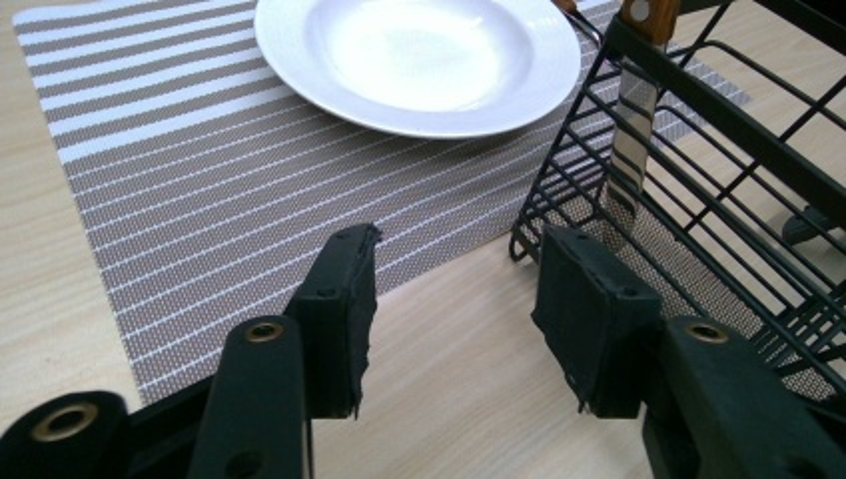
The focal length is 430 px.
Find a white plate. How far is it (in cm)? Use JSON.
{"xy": [429, 68], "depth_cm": 29.9}
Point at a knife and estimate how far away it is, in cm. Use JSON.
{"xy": [657, 22], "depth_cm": 11.9}
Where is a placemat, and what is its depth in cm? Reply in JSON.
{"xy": [222, 174], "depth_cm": 24.0}
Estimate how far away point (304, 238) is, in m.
0.224
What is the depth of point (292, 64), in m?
0.248
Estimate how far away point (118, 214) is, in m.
0.219
